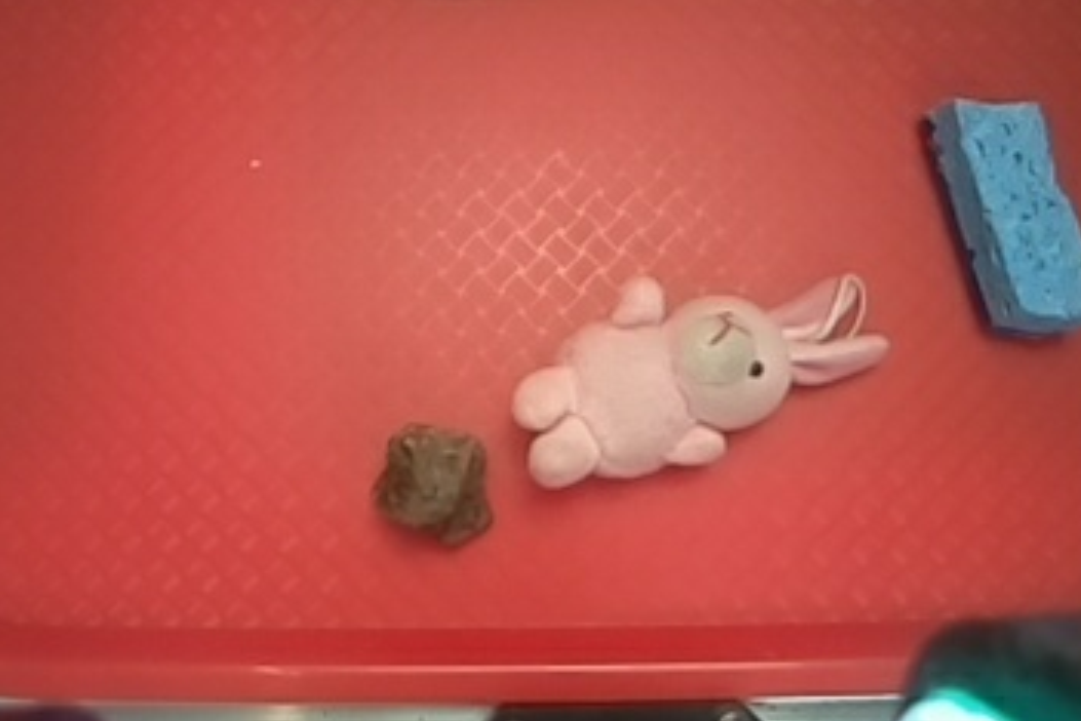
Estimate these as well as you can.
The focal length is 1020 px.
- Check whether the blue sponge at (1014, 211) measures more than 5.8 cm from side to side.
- No
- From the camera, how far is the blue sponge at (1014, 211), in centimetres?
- 27.8 cm
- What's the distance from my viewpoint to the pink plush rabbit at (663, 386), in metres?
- 0.268 m
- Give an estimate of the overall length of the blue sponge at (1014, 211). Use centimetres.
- 6.8 cm
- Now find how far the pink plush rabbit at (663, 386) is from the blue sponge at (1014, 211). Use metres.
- 0.111 m
